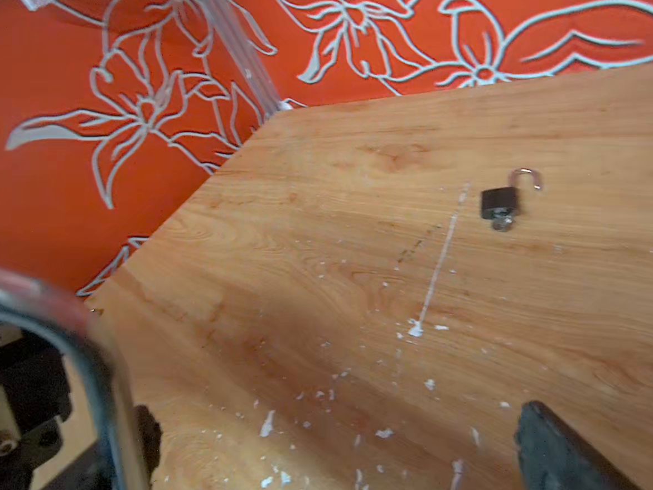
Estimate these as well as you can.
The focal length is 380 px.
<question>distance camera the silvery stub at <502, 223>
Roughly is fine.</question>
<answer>0.33 m</answer>
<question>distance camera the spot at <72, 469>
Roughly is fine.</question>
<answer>0.08 m</answer>
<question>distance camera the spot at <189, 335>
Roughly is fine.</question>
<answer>0.45 m</answer>
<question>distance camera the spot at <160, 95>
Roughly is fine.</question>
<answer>0.72 m</answer>
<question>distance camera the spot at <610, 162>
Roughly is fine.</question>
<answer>0.32 m</answer>
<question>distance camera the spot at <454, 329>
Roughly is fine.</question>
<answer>0.29 m</answer>
